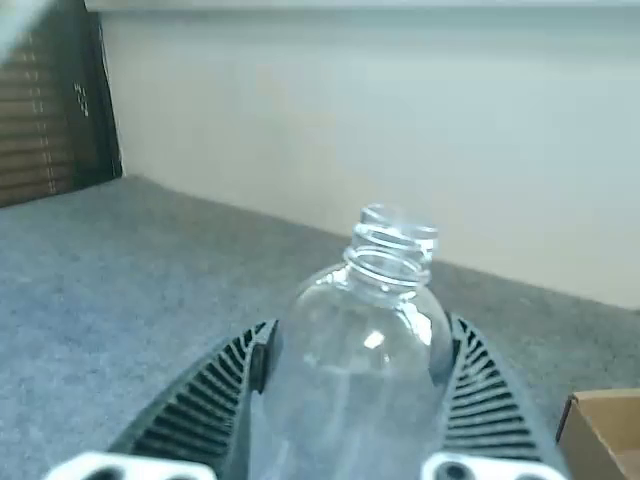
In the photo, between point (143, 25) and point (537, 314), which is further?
point (143, 25)

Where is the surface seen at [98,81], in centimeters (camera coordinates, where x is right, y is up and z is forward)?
(-35.3, 24.1, 68.5)

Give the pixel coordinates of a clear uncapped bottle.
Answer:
(361,339)

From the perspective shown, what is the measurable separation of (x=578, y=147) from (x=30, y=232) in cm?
59.3

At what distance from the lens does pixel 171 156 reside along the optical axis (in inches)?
26.59

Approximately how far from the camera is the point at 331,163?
0.528m

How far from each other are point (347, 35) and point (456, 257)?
0.846 feet

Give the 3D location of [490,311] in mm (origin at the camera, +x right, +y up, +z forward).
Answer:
(141, -63, 400)

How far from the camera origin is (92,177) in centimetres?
71.8

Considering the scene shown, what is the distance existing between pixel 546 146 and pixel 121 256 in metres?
0.436

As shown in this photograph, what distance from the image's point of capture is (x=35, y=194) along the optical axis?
0.660 meters

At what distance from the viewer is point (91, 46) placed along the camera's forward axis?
26.18 inches

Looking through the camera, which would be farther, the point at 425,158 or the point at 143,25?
the point at 143,25

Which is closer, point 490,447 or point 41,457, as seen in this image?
point 490,447

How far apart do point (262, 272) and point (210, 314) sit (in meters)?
0.086

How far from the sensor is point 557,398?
303 millimetres

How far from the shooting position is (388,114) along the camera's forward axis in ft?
1.545

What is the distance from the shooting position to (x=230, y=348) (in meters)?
0.105
